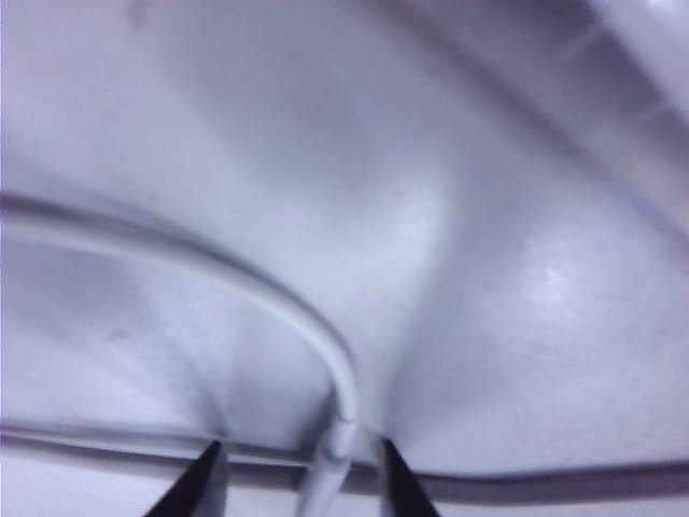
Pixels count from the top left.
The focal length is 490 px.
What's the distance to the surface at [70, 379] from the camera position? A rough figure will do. 101 millimeters
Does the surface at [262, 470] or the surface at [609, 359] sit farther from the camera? the surface at [262, 470]
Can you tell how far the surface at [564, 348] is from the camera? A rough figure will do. 80 millimeters
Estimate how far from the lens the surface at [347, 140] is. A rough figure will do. 60 millimeters
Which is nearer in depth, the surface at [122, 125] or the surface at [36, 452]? the surface at [122, 125]
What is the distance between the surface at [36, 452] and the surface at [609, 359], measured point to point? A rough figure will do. 129 millimeters
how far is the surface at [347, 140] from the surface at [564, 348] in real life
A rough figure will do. 50 millimeters
